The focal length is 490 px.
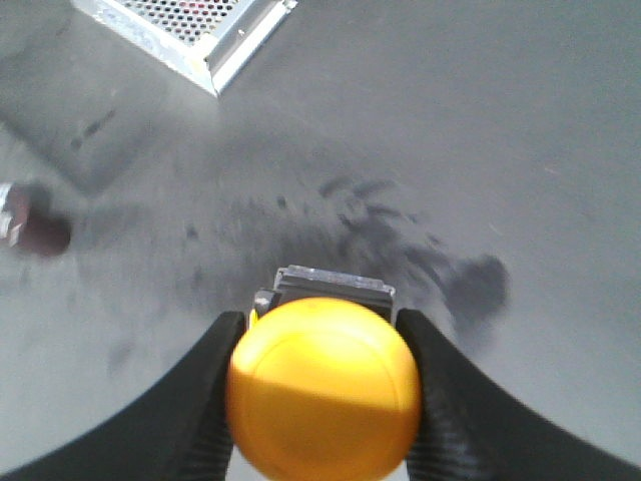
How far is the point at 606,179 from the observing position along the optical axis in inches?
13.42

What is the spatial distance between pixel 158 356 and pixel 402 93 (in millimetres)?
238

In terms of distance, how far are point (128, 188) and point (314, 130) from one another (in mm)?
129

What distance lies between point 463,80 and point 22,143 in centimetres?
30.6

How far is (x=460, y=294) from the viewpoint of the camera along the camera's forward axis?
1.021 ft

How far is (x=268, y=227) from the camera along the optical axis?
1.049ft

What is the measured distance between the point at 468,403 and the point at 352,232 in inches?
9.59

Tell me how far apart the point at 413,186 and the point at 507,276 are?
0.082 m

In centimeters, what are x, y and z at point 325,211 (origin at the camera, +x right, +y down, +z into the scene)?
(0.3, -0.8, 32.5)

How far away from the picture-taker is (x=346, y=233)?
1.052 ft

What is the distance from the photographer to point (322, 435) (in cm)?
8.6

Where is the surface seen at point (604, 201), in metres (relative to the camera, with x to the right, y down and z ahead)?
(0.190, -0.014, 0.335)

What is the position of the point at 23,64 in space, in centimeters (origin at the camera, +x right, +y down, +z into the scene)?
(-20.8, -11.2, 35.3)

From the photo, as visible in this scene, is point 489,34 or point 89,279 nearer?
point 89,279

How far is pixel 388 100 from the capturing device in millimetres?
355

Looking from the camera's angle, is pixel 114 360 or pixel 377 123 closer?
pixel 114 360

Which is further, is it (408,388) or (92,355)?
(92,355)

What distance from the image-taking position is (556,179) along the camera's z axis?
0.339 meters

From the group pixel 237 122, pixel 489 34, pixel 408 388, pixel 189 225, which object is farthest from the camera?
pixel 489 34

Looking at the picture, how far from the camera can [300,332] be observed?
90 mm

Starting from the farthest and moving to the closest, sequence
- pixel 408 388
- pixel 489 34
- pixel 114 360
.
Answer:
pixel 489 34
pixel 114 360
pixel 408 388

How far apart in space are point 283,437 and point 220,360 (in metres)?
0.018

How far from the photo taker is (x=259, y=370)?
8.8 cm
